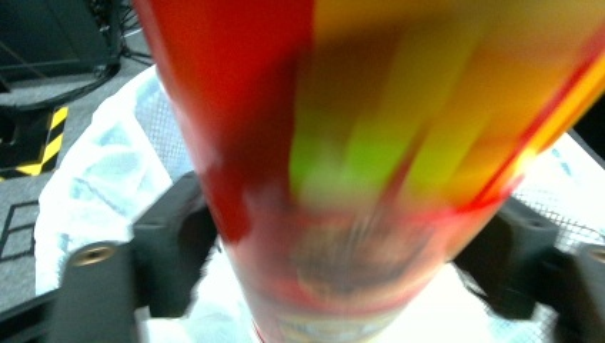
How much is the distance from the point at (22, 42) to the point at (173, 123)? Measure in feet.
Answer: About 5.0 feet.
Any idea how far the point at (10, 199) is from the point at (29, 95)? Measure in feet.
Answer: Somewhere around 1.5 feet.
For this image, determine the depth of the point at (49, 152). Measure in feet.
Answer: The depth is 4.0 feet.
Check which of the point at (173, 123) and the point at (29, 95) is farther from the camera.
Answer: The point at (29, 95) is further away.
Tell me the distance between the point at (36, 169) and the point at (39, 140). Measure in feet.
Answer: Approximately 0.4 feet.
